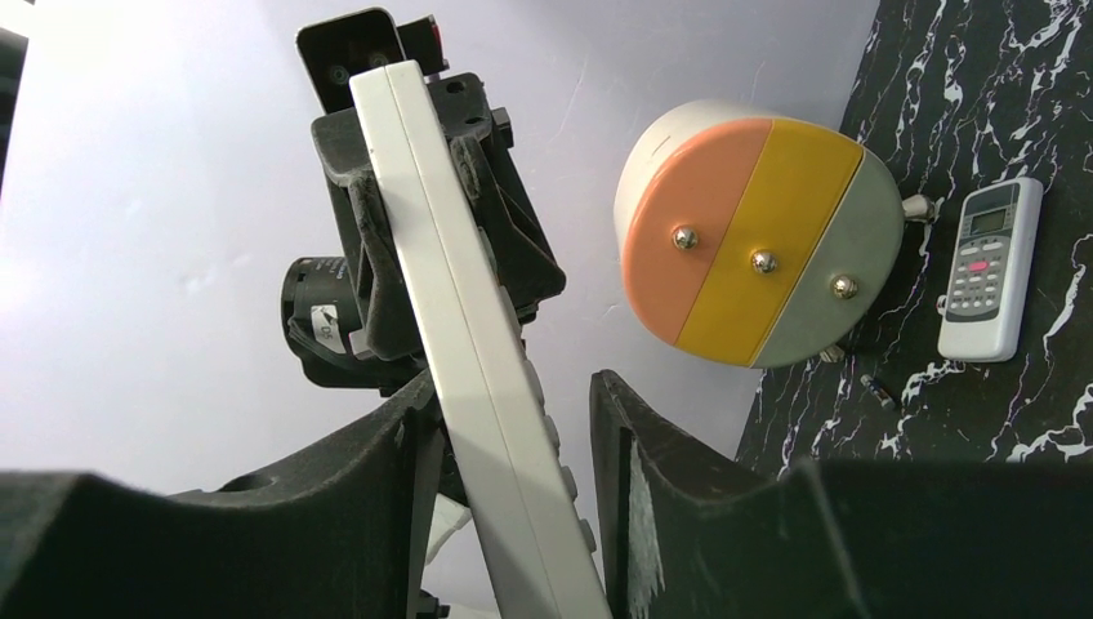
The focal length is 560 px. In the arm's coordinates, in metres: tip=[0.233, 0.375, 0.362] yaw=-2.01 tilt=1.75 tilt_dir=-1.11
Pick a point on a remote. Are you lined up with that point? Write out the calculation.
Remote: at (458, 310)
Spot straight below the gripper: right of the image
Gap right in the image ≈ 0.020 m, ignoring height (the point only appears left of the landing spot because of the viewpoint)
Gap up in the image ≈ -0.026 m
Image right, in the arm's axes = (cos(yaw), sin(yaw)) = (cos(-2.01), sin(-2.01)) = (-0.425, -0.905)
Image up, in the arm's axes = (-sin(yaw), cos(yaw)) = (0.905, -0.425)
Move = gap right × image right + gap up × image up = 0.020 × (-0.425, -0.905) + (-0.026) × (0.905, -0.425) = (-0.032, -0.007) m
Goal = tip + move = (0.233, 0.375) + (-0.032, -0.007) = (0.201, 0.368) m
Length of the move = √((-0.032)² + (-0.007)²) = 0.033 m
Lined up (within 0.02 m)? 0.033 ≥ 0.02, so no
